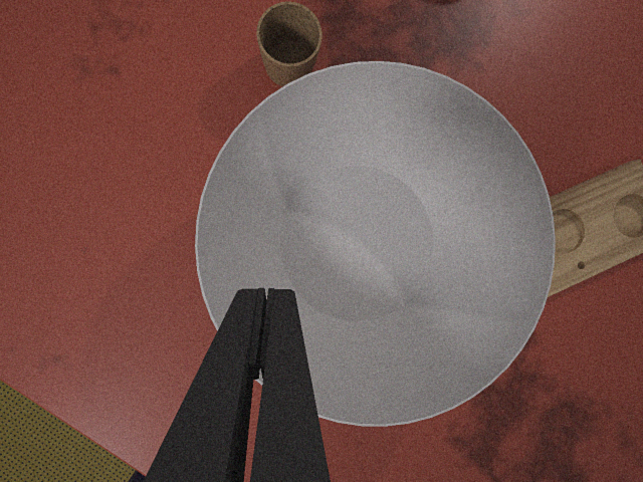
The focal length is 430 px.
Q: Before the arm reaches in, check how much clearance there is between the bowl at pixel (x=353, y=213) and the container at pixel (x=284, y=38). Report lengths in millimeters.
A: 26 mm
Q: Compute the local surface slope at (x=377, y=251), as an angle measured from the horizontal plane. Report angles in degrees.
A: 0°
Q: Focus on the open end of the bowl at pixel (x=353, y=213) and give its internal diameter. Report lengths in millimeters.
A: 171 mm
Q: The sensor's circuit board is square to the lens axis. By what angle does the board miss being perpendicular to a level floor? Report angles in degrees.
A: 85°
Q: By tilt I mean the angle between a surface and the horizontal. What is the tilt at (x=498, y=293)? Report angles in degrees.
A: 63°
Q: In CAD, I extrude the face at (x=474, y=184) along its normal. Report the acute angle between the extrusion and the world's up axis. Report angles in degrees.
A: 57°
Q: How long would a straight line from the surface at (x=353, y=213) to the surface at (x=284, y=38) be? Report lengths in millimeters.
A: 117 mm
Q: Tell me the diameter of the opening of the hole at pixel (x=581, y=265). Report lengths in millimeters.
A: 5 mm
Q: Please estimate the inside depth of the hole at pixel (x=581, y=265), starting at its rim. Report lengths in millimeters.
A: 3 mm
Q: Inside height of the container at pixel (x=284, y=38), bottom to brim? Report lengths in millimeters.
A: 36 mm
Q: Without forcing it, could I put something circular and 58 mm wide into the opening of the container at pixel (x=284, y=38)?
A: no
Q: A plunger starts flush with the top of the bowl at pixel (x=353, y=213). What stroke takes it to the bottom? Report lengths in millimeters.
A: 66 mm
